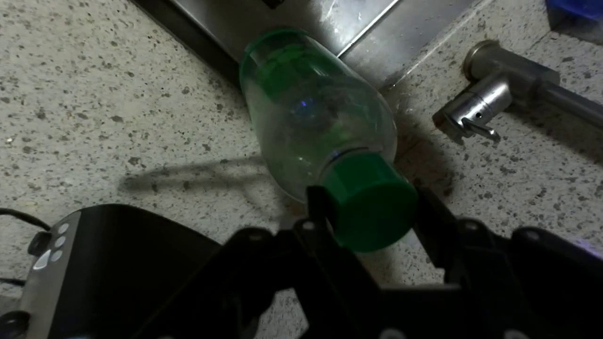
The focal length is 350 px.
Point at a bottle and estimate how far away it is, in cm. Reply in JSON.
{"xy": [321, 113], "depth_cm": 17.9}
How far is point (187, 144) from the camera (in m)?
0.42
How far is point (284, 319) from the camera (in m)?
0.54
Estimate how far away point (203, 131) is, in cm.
42.1
